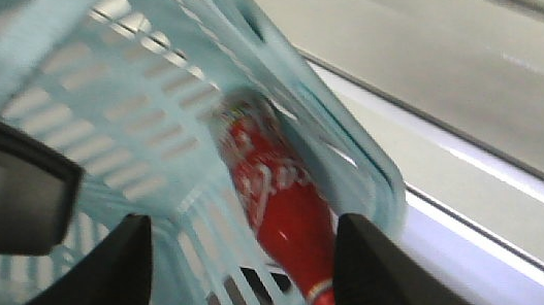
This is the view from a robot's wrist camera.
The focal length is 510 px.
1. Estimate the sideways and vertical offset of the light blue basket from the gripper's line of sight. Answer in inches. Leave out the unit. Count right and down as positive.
(-1.4, -2.1)
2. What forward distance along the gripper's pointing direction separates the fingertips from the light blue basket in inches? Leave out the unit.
0.4
